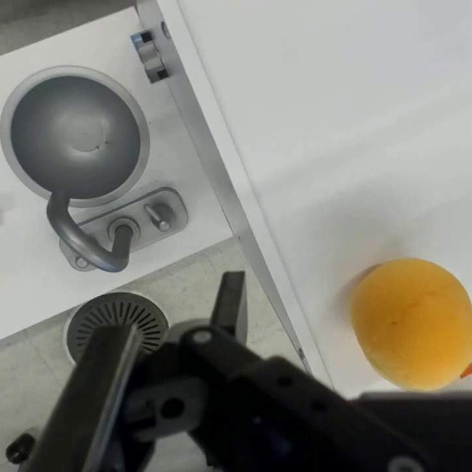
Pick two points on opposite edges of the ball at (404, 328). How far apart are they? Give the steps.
Physical size: about 6.1 cm
Edges: (361, 348), (469, 299)
Apparent size = sqrt((469 - 361)^2 + (348 - 299)^2) = 119 px
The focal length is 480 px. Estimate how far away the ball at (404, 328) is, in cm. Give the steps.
Distance = focal length * physical size / apparent size = 480 * 6.1 / 119 = 24.6 cm
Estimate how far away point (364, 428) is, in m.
0.079
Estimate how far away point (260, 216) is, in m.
0.257
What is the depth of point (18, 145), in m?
0.563
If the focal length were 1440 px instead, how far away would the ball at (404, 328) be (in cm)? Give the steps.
Distance = focal length * physical size / apparent size = 1440 * 6.1 / 119 = 73.8 cm
